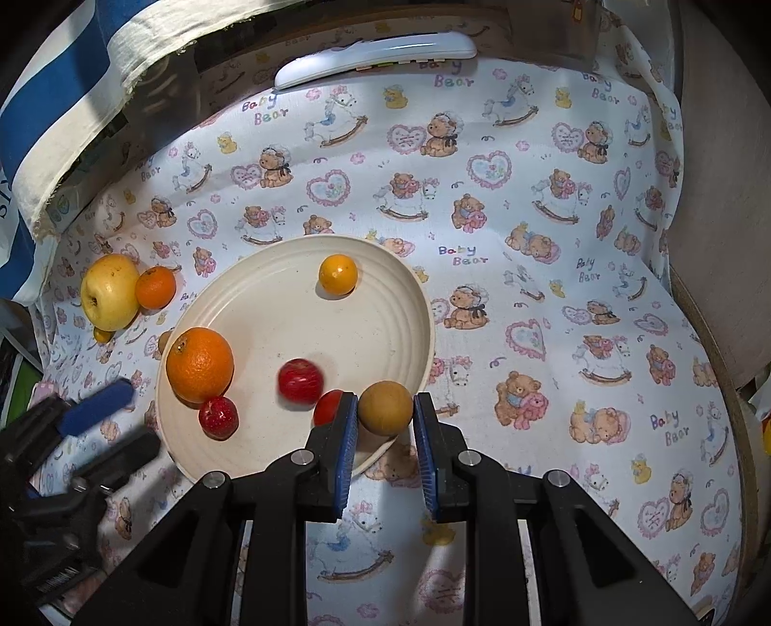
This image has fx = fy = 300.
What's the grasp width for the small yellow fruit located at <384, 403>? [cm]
2.2 cm
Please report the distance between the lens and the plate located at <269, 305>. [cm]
21.4 cm
